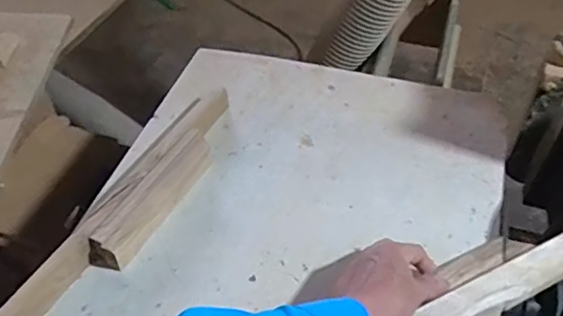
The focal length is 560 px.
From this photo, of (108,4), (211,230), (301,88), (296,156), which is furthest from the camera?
(108,4)

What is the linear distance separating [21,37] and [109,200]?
1.763 ft

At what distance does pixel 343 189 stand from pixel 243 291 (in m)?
0.198

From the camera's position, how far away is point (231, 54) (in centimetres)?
91.6

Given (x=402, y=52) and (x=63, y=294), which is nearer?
(x=63, y=294)

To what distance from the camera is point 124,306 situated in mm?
630

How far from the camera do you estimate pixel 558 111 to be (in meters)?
0.860

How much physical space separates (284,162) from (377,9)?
0.467 meters

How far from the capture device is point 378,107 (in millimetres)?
849

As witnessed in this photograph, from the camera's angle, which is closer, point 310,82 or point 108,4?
point 310,82

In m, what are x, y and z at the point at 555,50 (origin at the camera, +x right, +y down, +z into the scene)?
(0.426, -0.166, 0.876)

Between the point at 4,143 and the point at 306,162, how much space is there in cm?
47.6

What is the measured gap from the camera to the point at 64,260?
62.6 cm

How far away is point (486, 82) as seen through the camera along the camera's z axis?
223.0cm

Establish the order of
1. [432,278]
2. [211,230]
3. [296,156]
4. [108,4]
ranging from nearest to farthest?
1. [432,278]
2. [211,230]
3. [296,156]
4. [108,4]

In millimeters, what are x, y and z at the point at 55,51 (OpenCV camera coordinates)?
(-411, -193, 1026)

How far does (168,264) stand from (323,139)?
0.927 feet

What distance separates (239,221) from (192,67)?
0.305 meters

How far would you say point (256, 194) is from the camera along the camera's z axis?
2.413ft

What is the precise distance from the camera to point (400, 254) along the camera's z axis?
23.44 inches

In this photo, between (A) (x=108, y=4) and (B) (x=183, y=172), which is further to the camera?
(A) (x=108, y=4)

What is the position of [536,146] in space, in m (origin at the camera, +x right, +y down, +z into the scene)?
(0.421, -0.019, 0.933)

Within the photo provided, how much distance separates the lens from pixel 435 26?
1.408 m
